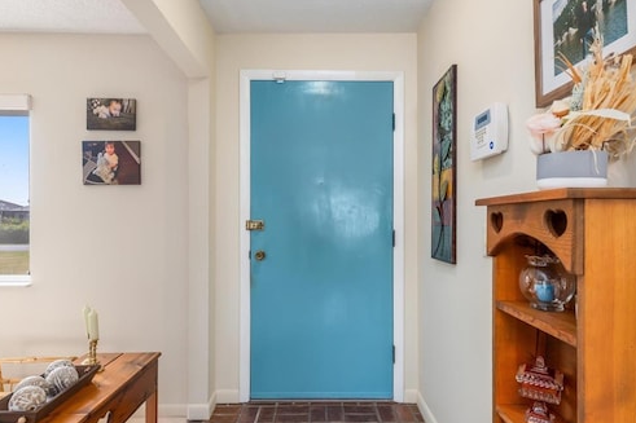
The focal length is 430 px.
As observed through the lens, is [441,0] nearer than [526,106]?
No

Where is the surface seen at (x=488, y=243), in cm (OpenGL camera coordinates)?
(48, -9, -120)

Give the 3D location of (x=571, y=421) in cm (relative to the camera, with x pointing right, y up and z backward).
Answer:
(67, -55, -113)

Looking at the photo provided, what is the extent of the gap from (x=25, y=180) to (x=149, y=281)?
106 centimetres

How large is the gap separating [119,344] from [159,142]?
1.34 m

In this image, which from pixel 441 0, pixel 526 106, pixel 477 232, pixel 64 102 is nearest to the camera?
pixel 526 106

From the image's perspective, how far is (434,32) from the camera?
2.49 metres

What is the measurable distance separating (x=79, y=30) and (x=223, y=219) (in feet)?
4.91

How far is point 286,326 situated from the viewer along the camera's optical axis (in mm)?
2895

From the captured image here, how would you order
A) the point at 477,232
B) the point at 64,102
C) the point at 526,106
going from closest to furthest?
the point at 526,106
the point at 477,232
the point at 64,102

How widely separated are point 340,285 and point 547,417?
1.84m

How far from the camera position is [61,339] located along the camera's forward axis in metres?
2.83

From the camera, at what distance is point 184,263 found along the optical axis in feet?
9.29

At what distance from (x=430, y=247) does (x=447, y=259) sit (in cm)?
37

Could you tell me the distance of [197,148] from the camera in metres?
2.72

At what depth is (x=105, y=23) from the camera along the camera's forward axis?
2681 mm

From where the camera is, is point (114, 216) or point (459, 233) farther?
point (114, 216)

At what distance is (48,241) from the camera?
9.29ft

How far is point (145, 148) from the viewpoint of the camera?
2825mm

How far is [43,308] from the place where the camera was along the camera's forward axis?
2.83 metres

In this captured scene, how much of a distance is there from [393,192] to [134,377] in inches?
73.4

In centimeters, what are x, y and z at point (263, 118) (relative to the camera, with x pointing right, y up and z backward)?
(-36, 62, -290)
